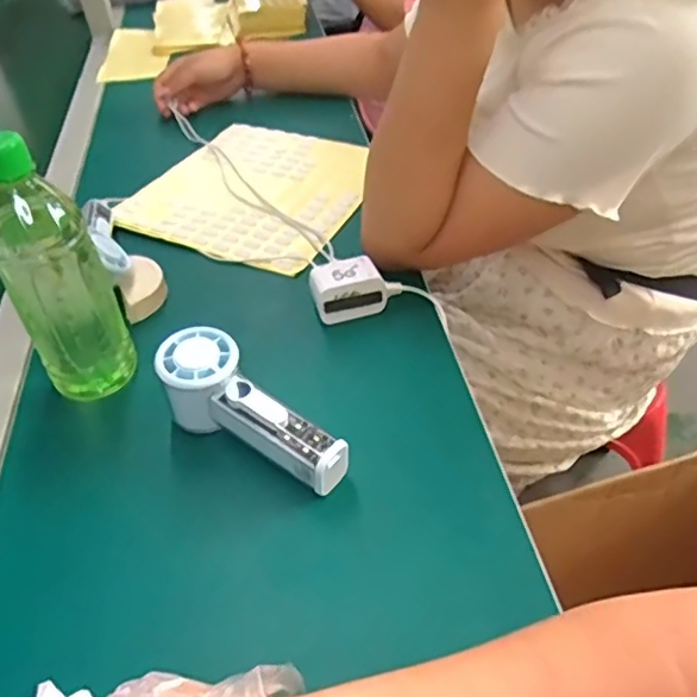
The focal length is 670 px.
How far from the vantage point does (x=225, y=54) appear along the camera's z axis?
873 millimetres

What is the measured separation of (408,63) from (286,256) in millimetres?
218

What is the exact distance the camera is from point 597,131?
1.586 feet

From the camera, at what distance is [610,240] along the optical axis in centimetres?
64.0

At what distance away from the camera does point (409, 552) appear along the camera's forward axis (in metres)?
0.43

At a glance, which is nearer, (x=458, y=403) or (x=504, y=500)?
(x=504, y=500)

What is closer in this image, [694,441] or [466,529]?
[466,529]

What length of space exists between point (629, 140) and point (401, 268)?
20.3 centimetres

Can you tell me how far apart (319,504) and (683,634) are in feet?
0.76

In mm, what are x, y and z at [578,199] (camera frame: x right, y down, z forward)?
(177, -115, 518)

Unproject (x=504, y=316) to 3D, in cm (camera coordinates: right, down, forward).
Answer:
(16.8, -3.4, 72.6)

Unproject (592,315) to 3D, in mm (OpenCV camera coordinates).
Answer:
(247, -33, 681)

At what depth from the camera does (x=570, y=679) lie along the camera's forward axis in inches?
11.33

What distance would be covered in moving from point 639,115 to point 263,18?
0.79m

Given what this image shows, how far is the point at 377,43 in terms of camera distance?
2.784 ft

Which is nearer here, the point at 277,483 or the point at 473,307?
the point at 277,483

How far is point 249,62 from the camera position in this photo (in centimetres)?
89.6

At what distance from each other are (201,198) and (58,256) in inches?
11.63

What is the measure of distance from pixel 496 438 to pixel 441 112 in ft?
1.26

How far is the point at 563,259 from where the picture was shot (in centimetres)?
68.2

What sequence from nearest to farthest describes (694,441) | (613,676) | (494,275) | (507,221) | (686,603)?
(613,676) < (686,603) < (507,221) < (494,275) < (694,441)

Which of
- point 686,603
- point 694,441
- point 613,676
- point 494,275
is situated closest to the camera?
point 613,676

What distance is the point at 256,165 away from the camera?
2.547ft
